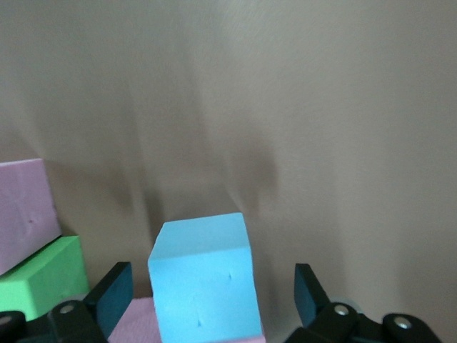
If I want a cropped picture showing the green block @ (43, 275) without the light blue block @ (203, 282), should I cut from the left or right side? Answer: Right
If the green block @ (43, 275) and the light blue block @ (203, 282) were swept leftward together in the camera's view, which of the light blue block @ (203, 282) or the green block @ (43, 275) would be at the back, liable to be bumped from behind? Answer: The light blue block
